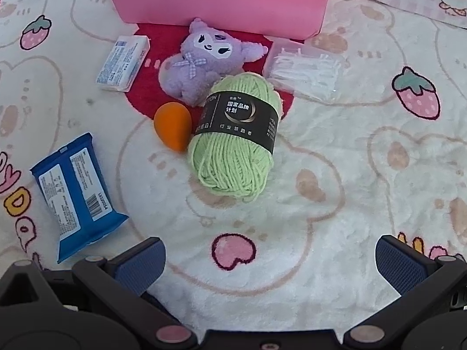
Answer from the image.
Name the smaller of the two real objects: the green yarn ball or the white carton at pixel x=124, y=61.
white carton
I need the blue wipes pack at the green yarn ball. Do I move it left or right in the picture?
right
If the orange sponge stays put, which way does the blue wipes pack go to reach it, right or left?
right
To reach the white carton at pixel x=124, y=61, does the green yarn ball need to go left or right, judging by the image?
left
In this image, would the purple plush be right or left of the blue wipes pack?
right
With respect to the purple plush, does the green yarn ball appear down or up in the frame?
down
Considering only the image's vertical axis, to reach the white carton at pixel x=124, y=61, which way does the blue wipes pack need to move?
up
